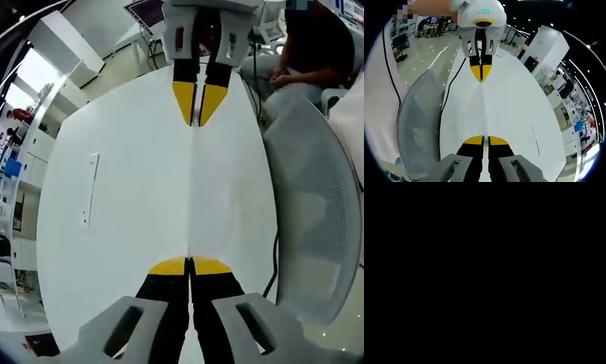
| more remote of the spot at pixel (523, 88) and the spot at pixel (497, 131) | spot at pixel (523, 88) |
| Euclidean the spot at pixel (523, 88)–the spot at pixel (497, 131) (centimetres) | 55 |
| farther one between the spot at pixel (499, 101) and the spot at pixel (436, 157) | spot at pixel (499, 101) |
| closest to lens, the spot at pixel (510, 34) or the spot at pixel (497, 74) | spot at pixel (497, 74) |
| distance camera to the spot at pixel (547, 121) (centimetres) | 58 |
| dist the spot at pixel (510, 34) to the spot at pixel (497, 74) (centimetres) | 613 |
